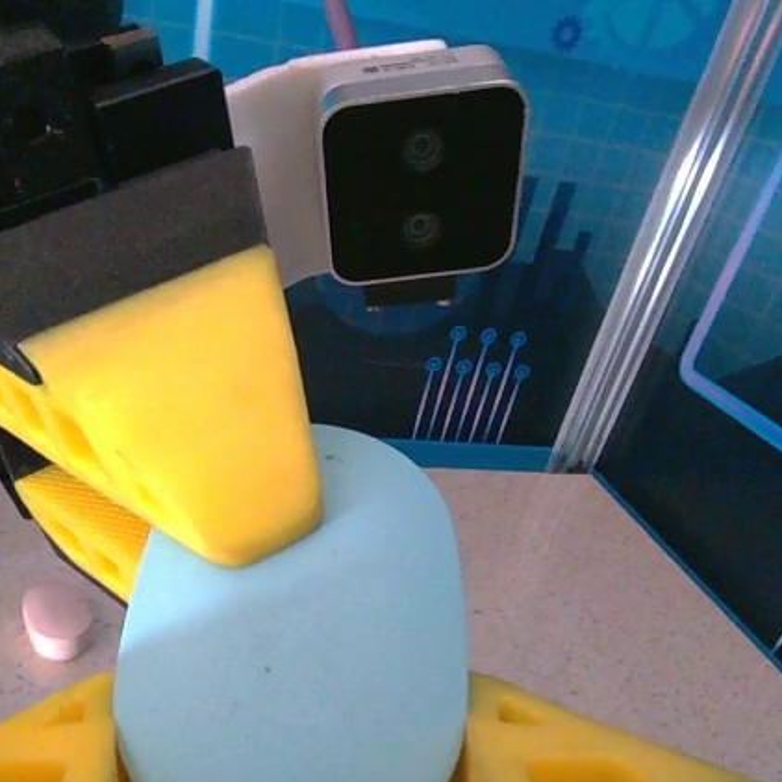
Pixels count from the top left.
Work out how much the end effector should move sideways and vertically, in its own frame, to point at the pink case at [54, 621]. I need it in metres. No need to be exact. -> 0.15 m to the left, then 0.24 m down
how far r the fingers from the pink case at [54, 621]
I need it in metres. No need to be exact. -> 0.42 m
